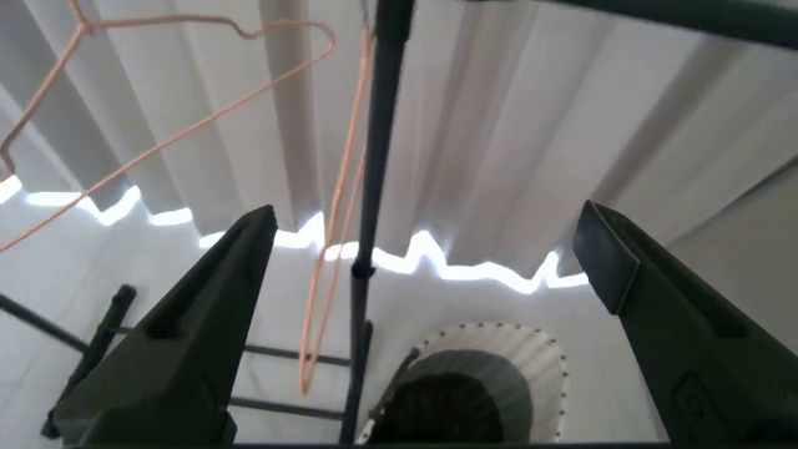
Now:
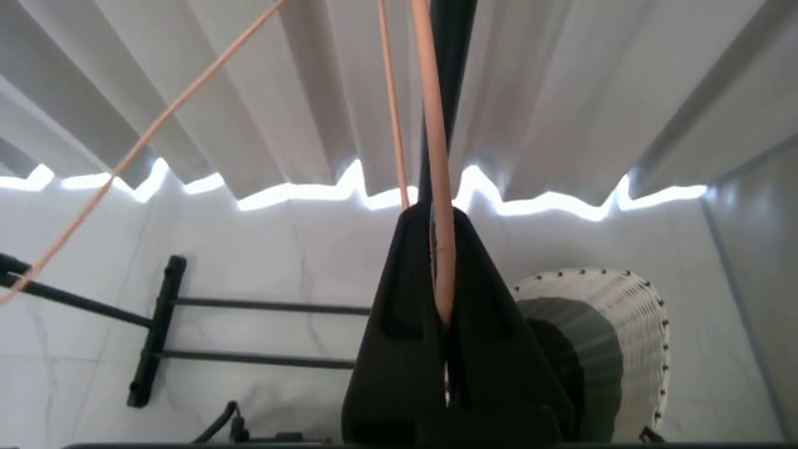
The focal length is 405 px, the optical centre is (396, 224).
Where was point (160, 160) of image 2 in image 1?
[134, 188]
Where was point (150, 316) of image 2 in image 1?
[87, 341]
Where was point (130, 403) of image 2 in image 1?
[44, 432]
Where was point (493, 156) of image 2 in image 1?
[441, 224]
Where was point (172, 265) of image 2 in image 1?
[122, 294]
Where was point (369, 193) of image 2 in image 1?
[326, 245]
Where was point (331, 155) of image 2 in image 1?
[295, 205]
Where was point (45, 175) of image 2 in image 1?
[13, 187]
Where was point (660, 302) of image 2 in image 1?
[562, 357]
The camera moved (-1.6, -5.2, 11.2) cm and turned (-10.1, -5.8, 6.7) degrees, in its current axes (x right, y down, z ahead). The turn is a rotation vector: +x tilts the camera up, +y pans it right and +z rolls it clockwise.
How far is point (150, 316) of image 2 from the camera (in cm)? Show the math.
Match in image 1: (87, 341)
Lens distortion: small
Corrected for the turn = (87, 341) rotated by (10.1, 5.8, -6.7) degrees = (167, 291)
Parallax in y = 291 - 316 = -25 px
Pixels from centre = 291 - 224 = 67 px
Depth = (focal length · move down - pixels from centre · move ahead) / parallax = (405 · (-5.2) - 67 · 11.2) / (-25) = (-2106 - 750.4) / (-25) = -2856.4 / (-25) = 114.3 cm
